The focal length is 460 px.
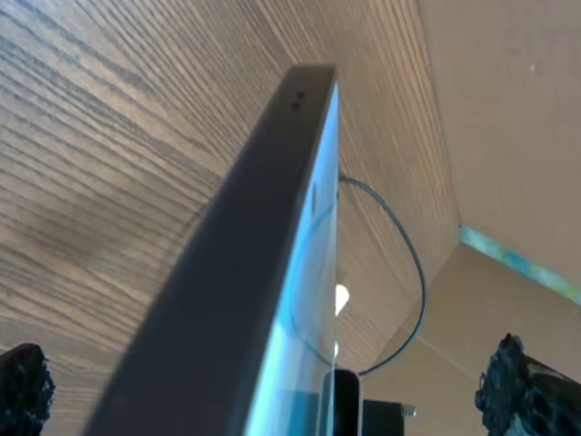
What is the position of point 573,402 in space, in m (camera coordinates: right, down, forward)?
(0.045, 0.029, 0.074)

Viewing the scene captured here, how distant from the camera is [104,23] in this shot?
0.798ft

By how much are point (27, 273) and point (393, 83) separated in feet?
1.23

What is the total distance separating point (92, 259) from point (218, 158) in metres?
0.12

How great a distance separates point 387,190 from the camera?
584mm

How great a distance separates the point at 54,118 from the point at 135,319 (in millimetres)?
184

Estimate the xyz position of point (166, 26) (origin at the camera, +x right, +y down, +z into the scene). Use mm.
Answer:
(-74, -115, 269)

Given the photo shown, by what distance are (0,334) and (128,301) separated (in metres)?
0.09

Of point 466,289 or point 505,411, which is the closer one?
point 505,411

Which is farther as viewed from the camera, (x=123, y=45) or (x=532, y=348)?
(x=532, y=348)

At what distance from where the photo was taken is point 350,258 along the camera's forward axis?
1.959 ft

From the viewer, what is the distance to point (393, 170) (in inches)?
22.37

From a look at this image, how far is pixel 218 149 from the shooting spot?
1.139ft

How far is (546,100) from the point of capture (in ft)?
1.47

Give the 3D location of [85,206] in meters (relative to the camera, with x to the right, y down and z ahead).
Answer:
(-0.131, -0.008, 0.288)

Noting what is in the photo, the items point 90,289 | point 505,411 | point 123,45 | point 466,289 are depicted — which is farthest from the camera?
point 466,289

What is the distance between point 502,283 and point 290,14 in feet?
2.35

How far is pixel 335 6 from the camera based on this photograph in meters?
0.36

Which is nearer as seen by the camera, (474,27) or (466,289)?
(474,27)

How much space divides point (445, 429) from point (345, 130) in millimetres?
613

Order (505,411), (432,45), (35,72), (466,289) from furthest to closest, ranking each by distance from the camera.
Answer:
1. (466,289)
2. (432,45)
3. (35,72)
4. (505,411)

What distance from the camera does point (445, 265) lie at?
3.007ft

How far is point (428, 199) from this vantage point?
2.276 feet
